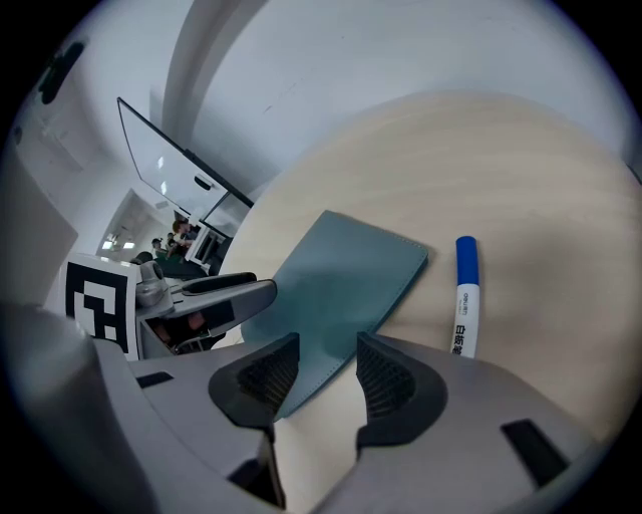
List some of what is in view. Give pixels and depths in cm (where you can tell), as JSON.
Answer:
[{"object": "marker", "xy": [464, 296]}, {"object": "pouch", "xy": [335, 286], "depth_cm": 15.3}]

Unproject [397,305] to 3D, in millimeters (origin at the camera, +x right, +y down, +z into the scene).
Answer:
(61, 40, 114)

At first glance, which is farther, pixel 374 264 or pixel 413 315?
pixel 374 264

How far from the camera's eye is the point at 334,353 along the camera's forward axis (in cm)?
12.0

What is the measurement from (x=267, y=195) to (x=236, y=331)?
47.3cm

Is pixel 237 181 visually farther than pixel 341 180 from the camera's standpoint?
Yes

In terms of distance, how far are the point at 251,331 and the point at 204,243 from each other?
238.9 cm

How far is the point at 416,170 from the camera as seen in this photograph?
0.166m

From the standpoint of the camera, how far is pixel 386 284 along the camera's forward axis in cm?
12.3

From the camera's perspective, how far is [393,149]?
21.6 cm

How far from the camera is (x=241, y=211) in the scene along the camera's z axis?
1795 millimetres

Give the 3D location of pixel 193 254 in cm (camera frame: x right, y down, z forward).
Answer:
(-189.2, -4.6, 180.0)

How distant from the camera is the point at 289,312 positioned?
17.1 cm

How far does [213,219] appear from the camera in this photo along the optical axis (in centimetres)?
247.6

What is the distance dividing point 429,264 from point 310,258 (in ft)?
0.443

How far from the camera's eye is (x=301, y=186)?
359 millimetres

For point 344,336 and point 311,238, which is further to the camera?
point 311,238

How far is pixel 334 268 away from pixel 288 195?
301 millimetres
